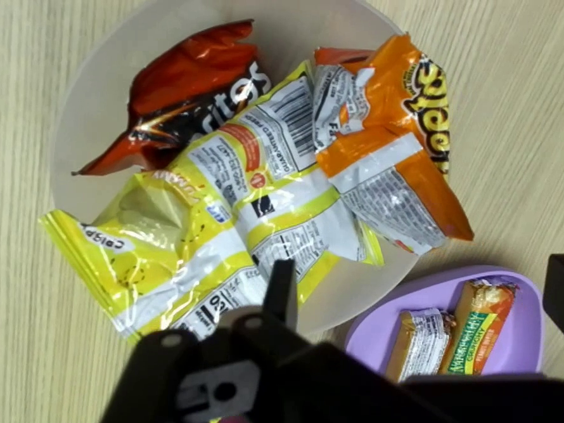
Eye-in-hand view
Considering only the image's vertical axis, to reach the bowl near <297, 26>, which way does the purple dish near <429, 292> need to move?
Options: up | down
up

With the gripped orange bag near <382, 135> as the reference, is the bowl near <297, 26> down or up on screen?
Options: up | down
up

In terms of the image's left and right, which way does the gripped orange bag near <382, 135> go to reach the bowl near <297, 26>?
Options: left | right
left

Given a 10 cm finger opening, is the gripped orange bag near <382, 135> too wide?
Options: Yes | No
No

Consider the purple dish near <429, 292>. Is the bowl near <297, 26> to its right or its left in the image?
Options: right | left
left

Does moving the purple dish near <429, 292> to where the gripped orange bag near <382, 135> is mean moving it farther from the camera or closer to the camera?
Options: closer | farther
closer

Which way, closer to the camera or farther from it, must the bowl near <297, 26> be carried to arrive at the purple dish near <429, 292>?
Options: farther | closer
farther

